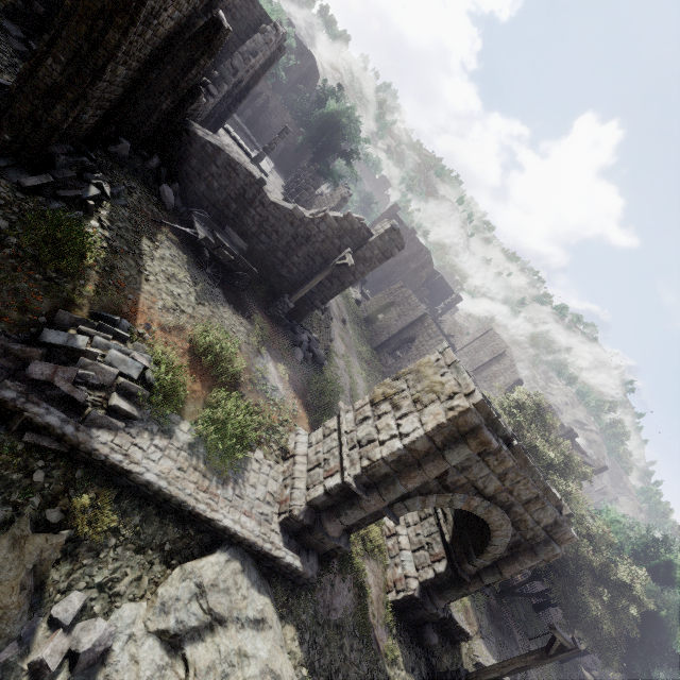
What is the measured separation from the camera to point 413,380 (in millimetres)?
9555

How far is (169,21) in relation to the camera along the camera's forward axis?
803 cm

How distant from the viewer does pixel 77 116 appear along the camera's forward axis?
8156 millimetres

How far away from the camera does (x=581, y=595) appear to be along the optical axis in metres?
18.5

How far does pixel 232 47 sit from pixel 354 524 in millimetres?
24801

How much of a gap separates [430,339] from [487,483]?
19928mm

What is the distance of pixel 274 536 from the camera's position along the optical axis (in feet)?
28.0

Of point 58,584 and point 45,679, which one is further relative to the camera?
point 58,584

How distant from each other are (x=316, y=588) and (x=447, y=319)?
5247 centimetres

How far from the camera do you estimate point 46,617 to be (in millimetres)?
5145

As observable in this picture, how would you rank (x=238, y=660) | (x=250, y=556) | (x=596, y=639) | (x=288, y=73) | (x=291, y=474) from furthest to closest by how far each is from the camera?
(x=288, y=73), (x=596, y=639), (x=291, y=474), (x=250, y=556), (x=238, y=660)

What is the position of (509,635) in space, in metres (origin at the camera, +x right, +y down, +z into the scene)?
(10.02, 17.50, 20.11)

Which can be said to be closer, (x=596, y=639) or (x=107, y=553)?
(x=107, y=553)

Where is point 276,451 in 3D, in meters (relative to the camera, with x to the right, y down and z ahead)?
(-1.96, 3.44, 10.54)

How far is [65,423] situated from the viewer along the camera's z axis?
19.8 feet

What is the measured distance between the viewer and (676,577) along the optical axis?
25.3m

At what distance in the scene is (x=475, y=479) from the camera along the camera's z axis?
8.84 m

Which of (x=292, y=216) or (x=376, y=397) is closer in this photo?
(x=376, y=397)

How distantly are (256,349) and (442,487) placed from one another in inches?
308

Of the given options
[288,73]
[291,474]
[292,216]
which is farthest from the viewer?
[288,73]

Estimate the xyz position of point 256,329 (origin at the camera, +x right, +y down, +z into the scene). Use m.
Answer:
(-3.32, -0.40, 13.52)

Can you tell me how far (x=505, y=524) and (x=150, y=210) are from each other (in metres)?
15.0

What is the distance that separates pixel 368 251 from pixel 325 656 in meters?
14.6
